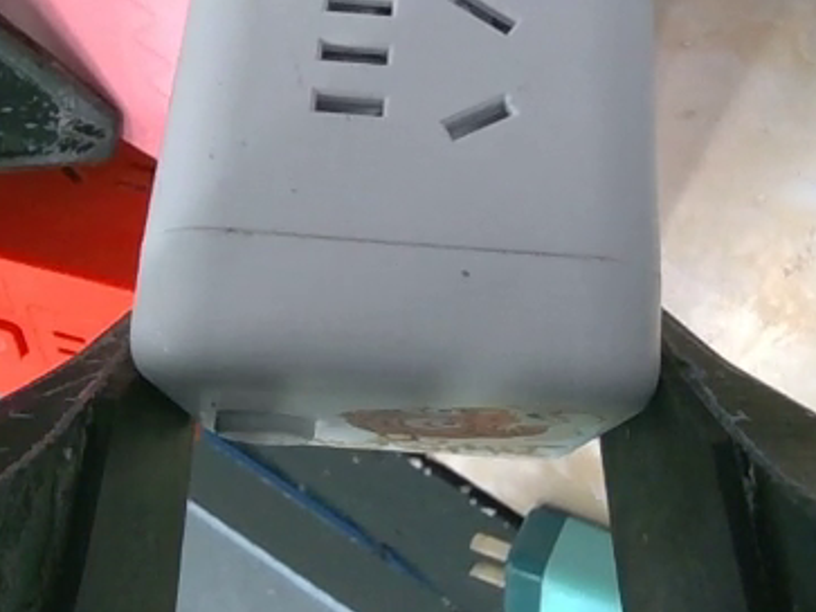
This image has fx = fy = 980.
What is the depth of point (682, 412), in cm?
9.6
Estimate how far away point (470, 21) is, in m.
0.117
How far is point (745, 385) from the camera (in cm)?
10.2
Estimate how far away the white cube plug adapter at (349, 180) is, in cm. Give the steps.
Actual span ~ 5.7 cm
Endpoints: (158, 170), (654, 198)
Apparent span = sqrt((654 - 158)**2 + (198 - 170)**2) = 497 px
Depth = focal length * actual span / apparent span = 980 * 5.7 / 497 = 11.2 cm
